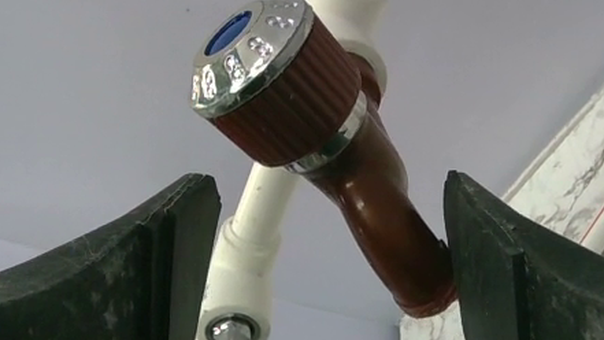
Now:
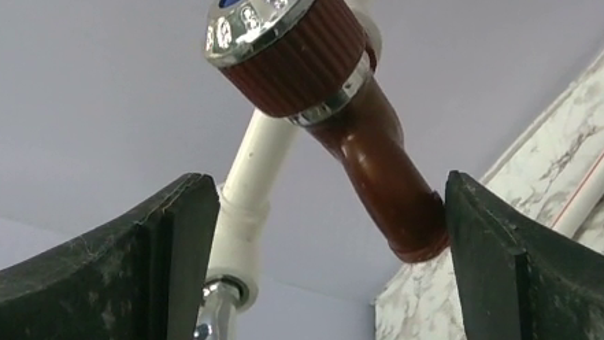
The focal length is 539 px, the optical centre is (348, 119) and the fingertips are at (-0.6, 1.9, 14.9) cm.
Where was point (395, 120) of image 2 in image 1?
[398, 163]
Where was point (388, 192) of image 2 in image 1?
[389, 242]
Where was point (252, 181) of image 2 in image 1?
[261, 215]
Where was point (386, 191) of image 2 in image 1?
[387, 240]
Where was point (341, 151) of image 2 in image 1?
[340, 199]
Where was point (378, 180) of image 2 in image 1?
[379, 228]
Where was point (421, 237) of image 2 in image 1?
[426, 290]
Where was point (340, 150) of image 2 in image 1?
[338, 197]
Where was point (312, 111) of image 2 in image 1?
[308, 159]
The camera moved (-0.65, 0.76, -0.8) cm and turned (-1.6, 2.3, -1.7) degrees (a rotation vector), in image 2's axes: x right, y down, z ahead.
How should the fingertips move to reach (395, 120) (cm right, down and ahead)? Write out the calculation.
Match in image 1: (398, 163)
Lens distortion: small
Without the rotation = (398, 163) rotated by (1.6, -2.3, 1.7) degrees = (375, 149)
Parallax in y = 149 - 120 = 29 px
Pixels from centre = 149 - 119 = 30 px
Depth = (focal length * move down - pixels from centre * move ahead) / parallax = (539 * 0.76 - 30 * (-0.8)) / 29 = (409.64 - (-24)) / 29 = 433.64 / 29 = 15.0 cm
Right of the camera = (x - centre x) * depth / focal length = (395 - 348) * 15.0 / 539 = 1.3 cm
Down from the camera = (y - centre y) * depth / focal length = (120 - 119) * 15.0 / 539 = 0.0 cm
From the fingertips = (right, down, depth) - fingertips = (1.3, 0.0, 15.0) - (-0.6, 1.9, 14.9) = (1.9, -1.9, 0.1) cm
If I closed now, would that point be between the fingertips? no
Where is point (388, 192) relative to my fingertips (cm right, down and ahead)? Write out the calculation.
Match in image 1: (389, 242)
Lens distortion: small
Without the rotation = (389, 242) rotated by (1.6, -2.3, 1.7) degrees = (364, 227)
Parallax in y = 227 - 192 = 35 px
Pixels from centre = 227 - 119 = 108 px
Depth = (focal length * move down - pixels from centre * move ahead) / parallax = (539 * 0.76 - 108 * (-0.8)) / 35 = (409.64 - (-86.4)) / 35 = 496.04 / 35 = 14.2 cm
Right of the camera = (x - centre x) * depth / focal length = (388 - 348) * 14.2 / 539 = 1.1 cm
Down from the camera = (y - centre y) * depth / focal length = (192 - 119) * 14.2 / 539 = 1.9 cm
From the fingertips = (right, down, depth) - fingertips = (1.1, 1.9, 14.2) - (-0.6, 1.9, 14.9) = (1.7, 0.0, -0.7) cm
If I closed now, would that point be between the fingertips? yes
